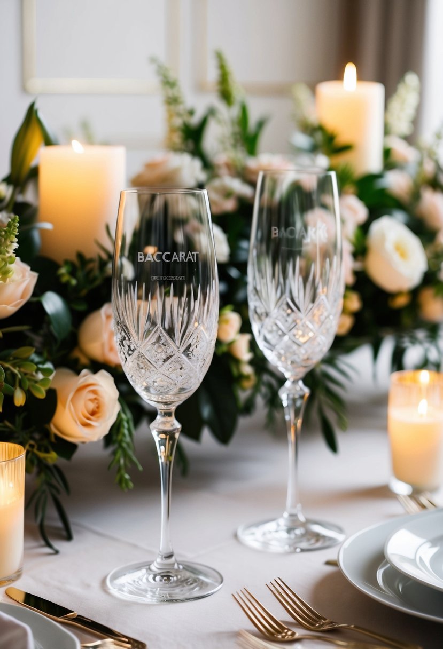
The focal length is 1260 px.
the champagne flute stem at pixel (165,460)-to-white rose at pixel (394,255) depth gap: 292 mm.
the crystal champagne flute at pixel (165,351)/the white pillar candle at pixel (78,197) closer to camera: The crystal champagne flute.
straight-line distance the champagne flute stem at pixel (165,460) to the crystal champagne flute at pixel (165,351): 68 mm.
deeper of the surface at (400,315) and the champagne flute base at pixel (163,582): The surface at (400,315).
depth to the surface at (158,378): 696 mm.
